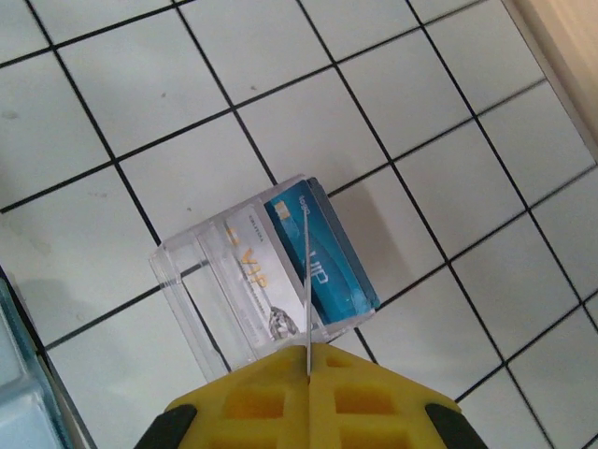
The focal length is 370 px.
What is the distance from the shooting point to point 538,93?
0.361m

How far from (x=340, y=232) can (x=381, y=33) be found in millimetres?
217

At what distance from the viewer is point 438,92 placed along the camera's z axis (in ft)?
1.111

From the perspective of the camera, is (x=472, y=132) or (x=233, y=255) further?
(x=472, y=132)

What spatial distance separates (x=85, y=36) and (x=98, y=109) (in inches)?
2.44

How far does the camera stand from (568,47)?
364mm

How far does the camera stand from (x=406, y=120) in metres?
0.328

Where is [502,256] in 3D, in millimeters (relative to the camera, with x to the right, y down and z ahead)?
(182, 25, 328)

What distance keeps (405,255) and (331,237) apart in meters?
0.110

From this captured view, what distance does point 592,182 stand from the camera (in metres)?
0.359

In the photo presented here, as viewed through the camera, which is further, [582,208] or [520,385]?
[582,208]

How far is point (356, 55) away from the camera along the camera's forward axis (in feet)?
1.074

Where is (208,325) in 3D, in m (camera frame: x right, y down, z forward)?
(-0.066, 0.072, 0.271)

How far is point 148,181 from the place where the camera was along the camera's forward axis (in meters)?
0.278

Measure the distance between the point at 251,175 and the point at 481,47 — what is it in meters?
0.261

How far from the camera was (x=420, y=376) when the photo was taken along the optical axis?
0.979 ft

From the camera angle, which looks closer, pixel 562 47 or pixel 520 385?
pixel 520 385
